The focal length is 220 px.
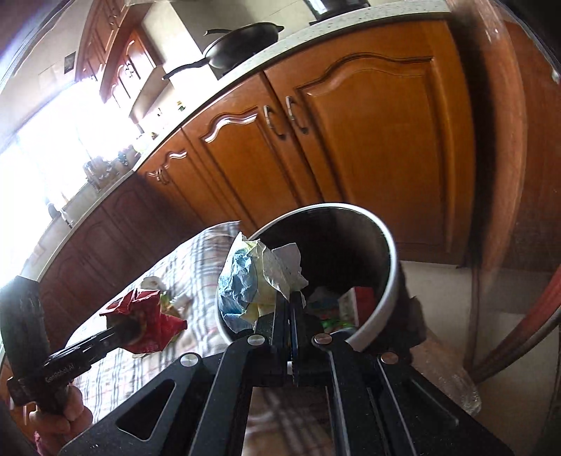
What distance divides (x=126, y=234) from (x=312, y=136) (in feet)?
4.667

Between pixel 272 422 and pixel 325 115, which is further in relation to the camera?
pixel 325 115

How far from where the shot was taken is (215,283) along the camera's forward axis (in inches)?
11.08

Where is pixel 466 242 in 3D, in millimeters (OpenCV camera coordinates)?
(522, 4, 459)

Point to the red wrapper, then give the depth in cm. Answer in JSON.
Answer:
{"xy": [147, 322], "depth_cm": 14.6}

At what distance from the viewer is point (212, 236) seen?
1.335ft

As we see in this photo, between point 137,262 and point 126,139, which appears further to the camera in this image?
point 126,139

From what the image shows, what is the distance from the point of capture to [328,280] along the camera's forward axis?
33.1 cm

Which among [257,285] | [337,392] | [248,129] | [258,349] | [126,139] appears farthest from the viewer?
[126,139]

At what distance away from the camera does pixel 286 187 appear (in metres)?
0.685

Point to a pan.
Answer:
[238,42]

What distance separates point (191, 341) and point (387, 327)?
21.6 centimetres

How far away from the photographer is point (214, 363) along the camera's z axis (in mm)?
69

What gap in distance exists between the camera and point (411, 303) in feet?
0.601

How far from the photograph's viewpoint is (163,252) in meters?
1.475

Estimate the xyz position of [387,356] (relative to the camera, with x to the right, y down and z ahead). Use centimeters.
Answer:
(3.6, 4.0, 6.1)

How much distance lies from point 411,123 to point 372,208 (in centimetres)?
27.6

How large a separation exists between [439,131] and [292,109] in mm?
347

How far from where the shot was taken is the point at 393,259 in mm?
163
